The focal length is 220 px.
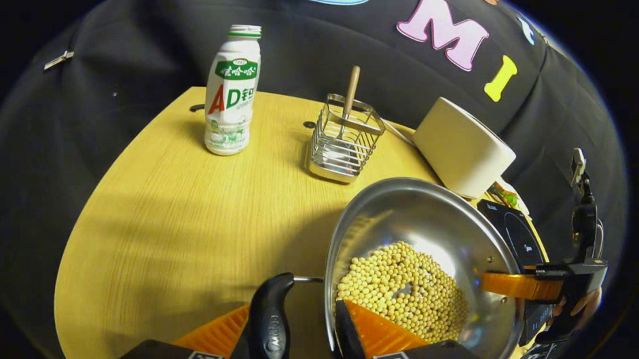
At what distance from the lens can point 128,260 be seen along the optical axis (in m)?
0.12

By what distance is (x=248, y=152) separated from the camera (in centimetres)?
29.5

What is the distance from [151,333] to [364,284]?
0.20 m

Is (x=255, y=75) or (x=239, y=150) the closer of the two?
(x=255, y=75)

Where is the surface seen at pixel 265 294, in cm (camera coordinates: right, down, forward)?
(-2.7, 6.6, 9.3)

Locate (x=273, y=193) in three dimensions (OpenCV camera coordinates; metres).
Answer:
(-0.054, 0.018, 0.249)

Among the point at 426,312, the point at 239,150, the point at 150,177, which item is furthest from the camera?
the point at 239,150

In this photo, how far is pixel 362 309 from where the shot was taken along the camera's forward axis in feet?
0.36

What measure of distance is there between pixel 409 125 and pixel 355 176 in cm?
57.7

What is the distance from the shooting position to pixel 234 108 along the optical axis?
0.756ft

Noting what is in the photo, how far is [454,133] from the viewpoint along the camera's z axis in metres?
0.39

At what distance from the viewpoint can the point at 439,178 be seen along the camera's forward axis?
1.444 ft

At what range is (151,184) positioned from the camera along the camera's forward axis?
193 mm

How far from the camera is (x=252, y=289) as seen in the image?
0.504 feet

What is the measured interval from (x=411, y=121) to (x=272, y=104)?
52.3 cm

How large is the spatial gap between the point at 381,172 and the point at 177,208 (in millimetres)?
316

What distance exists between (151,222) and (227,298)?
0.370 ft

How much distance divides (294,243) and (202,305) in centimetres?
11.1

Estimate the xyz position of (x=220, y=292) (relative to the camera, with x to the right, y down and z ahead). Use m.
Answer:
(-0.080, 0.103, 0.140)

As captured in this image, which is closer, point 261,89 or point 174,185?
point 174,185

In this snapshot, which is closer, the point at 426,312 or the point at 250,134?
the point at 426,312

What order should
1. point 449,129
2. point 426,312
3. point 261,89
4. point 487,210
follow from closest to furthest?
point 426,312 → point 487,210 → point 449,129 → point 261,89

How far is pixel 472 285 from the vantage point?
0.675 feet
